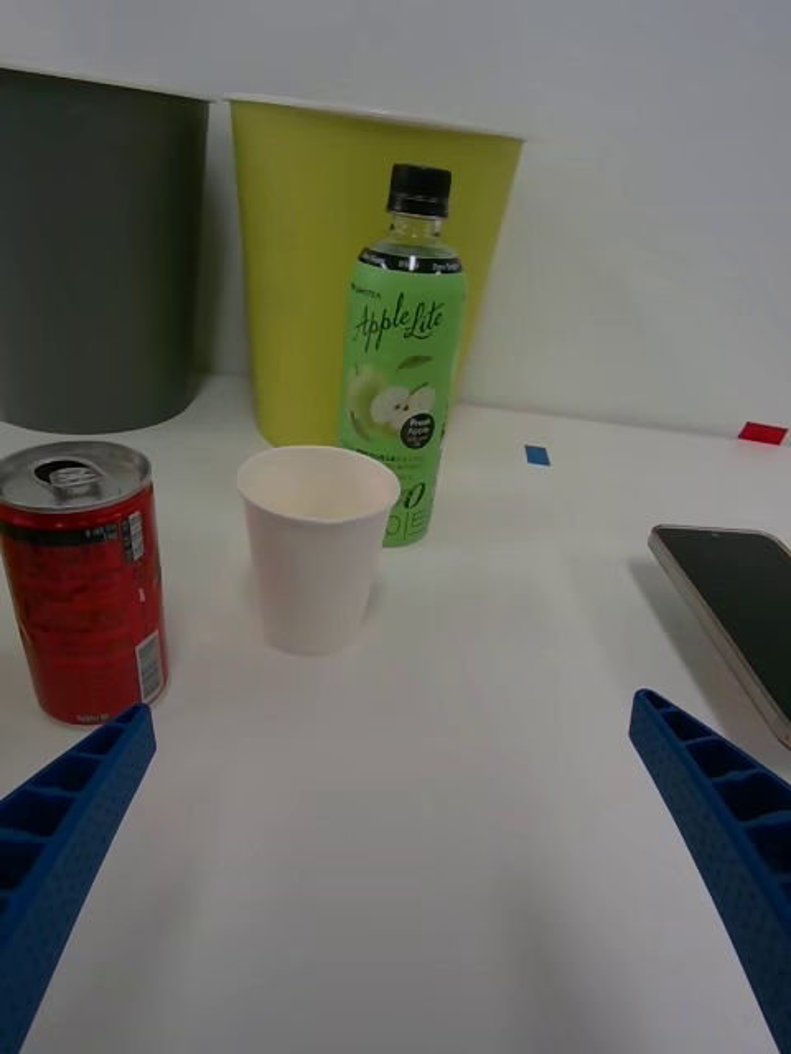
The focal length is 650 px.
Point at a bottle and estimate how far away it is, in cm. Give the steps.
Position in the image: (404, 317)
Opposite edges: (344, 348), (454, 362)
Apparent size = sqrt((454 - 344)**2 + (362 - 348)**2) = 111 px
True size ~ 5.9 cm
Distance = focal length * true size / apparent size = 650 * 5.9 / 111 = 34.5 cm
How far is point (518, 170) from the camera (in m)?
0.529
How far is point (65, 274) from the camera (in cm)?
41.8
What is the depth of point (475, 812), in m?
0.246
